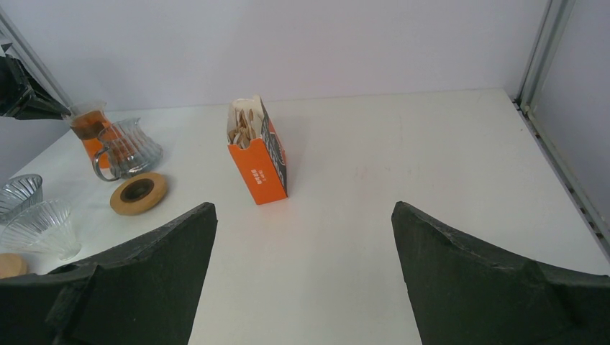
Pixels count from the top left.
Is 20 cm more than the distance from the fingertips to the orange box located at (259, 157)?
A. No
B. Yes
A.
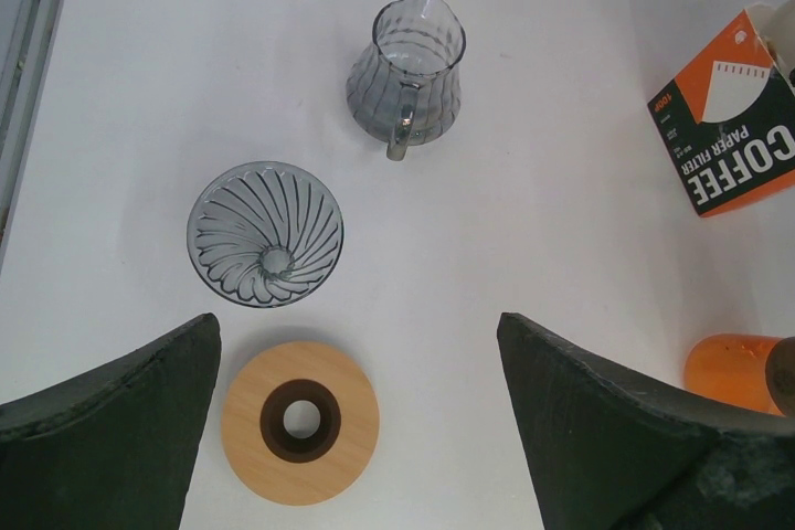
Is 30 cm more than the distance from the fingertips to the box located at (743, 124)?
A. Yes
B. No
B.
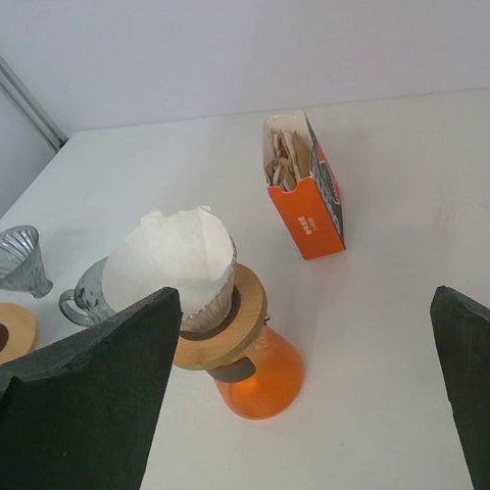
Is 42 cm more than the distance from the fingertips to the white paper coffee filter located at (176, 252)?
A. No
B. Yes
B.
